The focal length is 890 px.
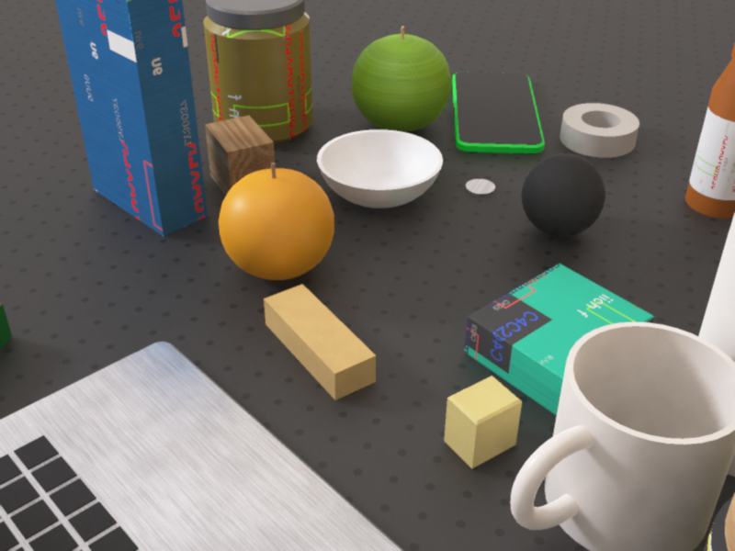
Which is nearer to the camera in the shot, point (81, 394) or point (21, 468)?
point (21, 468)

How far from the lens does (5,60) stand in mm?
875

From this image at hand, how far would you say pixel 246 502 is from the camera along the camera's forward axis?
0.417 metres

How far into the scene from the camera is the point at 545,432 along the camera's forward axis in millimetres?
471

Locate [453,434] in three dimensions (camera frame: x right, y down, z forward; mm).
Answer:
(44, 81, 453)

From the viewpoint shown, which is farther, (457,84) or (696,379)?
(457,84)

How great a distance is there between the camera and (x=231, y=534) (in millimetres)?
402

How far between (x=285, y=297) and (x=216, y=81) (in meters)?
0.254

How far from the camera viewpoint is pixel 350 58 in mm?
883

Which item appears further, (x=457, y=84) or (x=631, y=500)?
(x=457, y=84)

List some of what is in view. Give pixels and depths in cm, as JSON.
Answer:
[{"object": "block", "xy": [320, 342], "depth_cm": 49.9}, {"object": "jar", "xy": [261, 63], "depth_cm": 68.5}, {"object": "box", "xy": [543, 330], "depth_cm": 49.6}]

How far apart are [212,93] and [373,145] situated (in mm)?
143

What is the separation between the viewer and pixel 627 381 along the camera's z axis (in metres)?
0.439

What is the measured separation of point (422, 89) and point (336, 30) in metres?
0.275

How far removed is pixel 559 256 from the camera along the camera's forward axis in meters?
0.604

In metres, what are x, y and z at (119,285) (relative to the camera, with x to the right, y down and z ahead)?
(-0.160, 0.006, 0.575)

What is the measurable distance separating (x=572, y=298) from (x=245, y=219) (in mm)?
200

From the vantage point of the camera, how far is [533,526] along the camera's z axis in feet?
1.275
